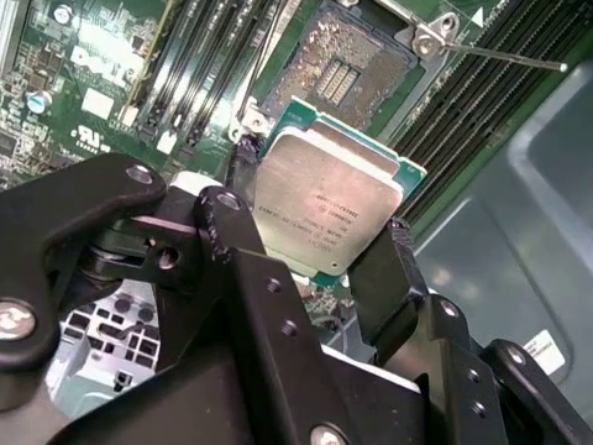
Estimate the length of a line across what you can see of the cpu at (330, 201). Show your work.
Physical span: about 4.3 cm
Edge pixels: (260, 161), (380, 231)
Span in pixels = sqrt((380 - 260)^2 + (231 - 161)^2) = 139 px
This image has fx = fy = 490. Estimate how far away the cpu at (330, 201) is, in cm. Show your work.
Distance = focal length * physical span / span in pixels = 490 * 4.3 / 139 = 15.2 cm
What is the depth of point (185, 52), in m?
0.221
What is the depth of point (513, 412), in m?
0.107
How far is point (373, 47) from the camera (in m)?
0.218
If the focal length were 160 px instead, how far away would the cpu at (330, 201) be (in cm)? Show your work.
Distance = focal length * physical span / span in pixels = 160 * 4.3 / 139 = 4.9 cm
